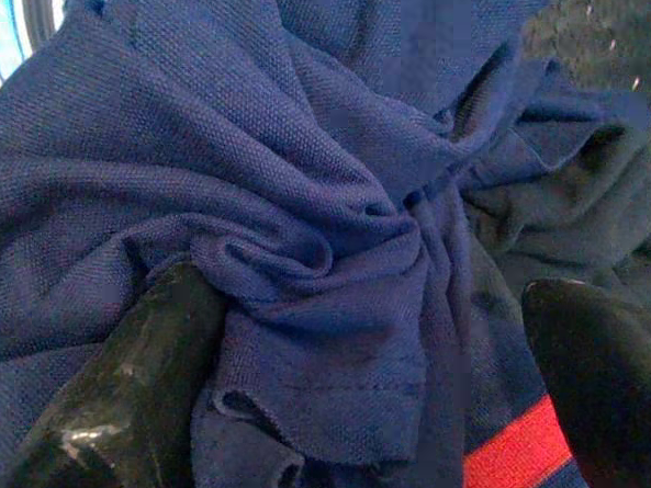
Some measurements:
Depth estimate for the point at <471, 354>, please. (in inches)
I'd say 4.5 in.
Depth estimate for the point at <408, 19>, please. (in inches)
I'd say 4.1 in.
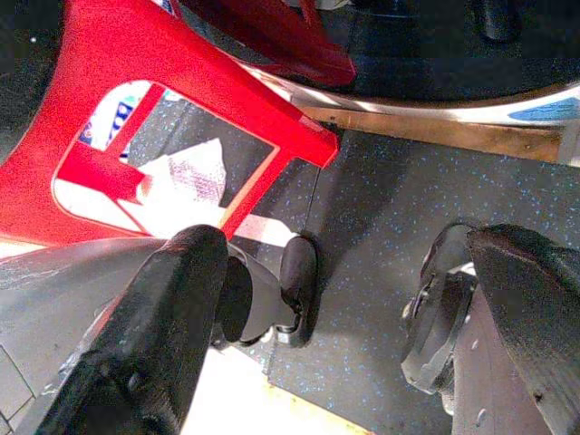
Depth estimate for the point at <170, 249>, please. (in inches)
I'd say 3.0 in.
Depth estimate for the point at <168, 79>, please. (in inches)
I'd say 14.7 in.
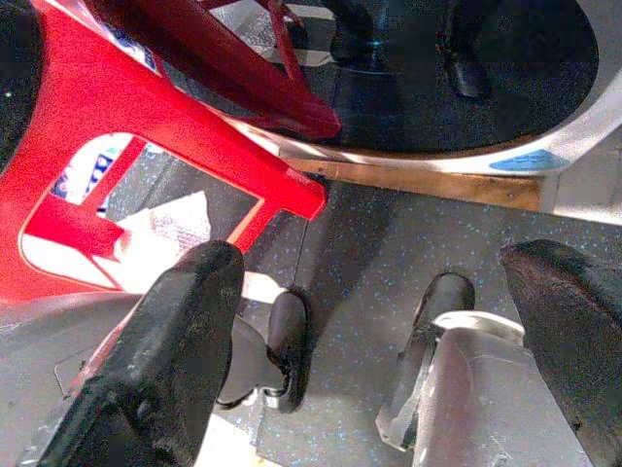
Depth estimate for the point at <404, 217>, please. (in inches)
I'd say 25.3 in.
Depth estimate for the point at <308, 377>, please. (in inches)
I'd say 26.3 in.
